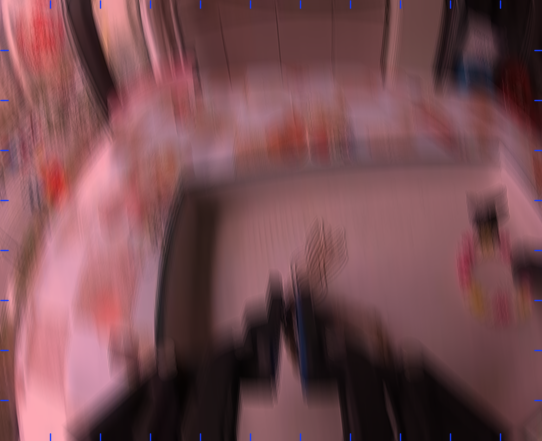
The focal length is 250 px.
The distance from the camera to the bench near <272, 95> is 30.7 cm.
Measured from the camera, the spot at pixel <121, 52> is 87.6 cm away.
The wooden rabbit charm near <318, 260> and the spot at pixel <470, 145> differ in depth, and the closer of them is the wooden rabbit charm near <318, 260>.
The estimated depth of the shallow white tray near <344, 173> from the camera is 16.9 cm.
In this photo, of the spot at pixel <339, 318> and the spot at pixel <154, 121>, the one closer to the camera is the spot at pixel <339, 318>.
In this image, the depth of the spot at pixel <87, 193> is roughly 21.4 cm.
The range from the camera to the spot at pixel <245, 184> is 17.1 cm.
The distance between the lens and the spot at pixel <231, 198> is 17.8 cm.
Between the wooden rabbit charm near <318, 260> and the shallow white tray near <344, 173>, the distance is 6.8 cm.
